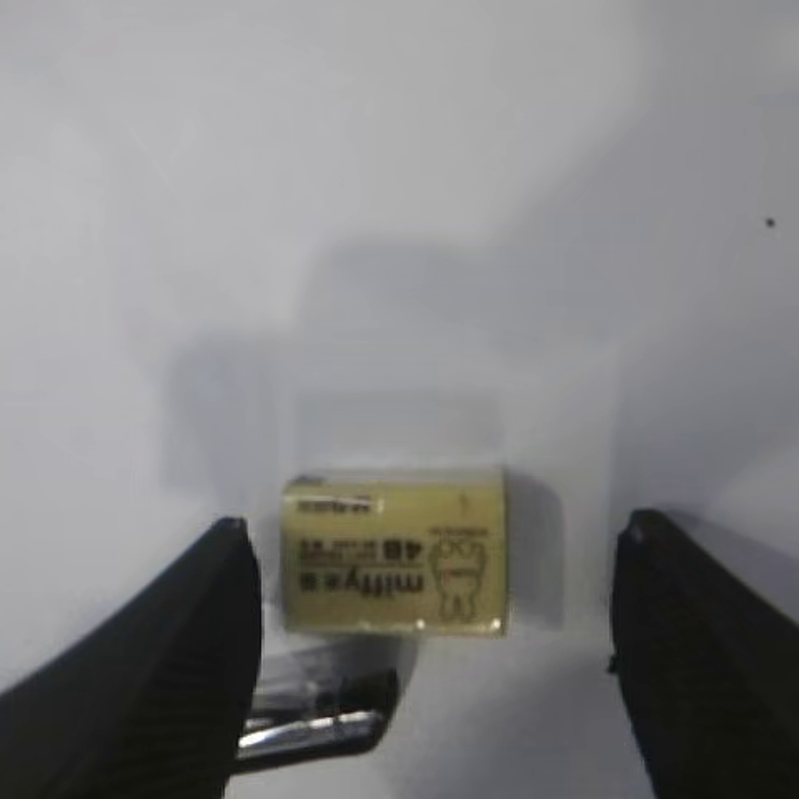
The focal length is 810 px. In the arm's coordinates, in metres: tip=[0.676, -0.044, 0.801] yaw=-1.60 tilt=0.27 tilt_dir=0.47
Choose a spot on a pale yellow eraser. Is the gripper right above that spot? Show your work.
Pale yellow eraser: pixel (392, 553)
Going straight down, the gripper lands at: (434, 539)
Gap right in the picture ≈ -0.005 m
Gap up in the picture ≈ 0.001 m
Picture right, in the arm's axes = (cos(yaw), sin(yaw)) = (cos(-1.60), sin(-1.60)) = (-0.029, -1.000)
Picture up, in the arm's axes = (-sin(yaw), cos(yaw)) = (1.000, -0.029)
Move = gap right * picture right + gap up * picture up = -0.005 * (-0.029, -1.000) + 0.001 * (1.000, -0.029) = (0.001, 0.005) m
New position = tip + move = (0.676, -0.044) + (0.001, 0.005) = (0.677, -0.039) m
Distance to move = sqrt(0.001^2 + 0.005^2) = 0.005 m
Lined up (within 0.02 m)? 0.005 < 0.02, so yes
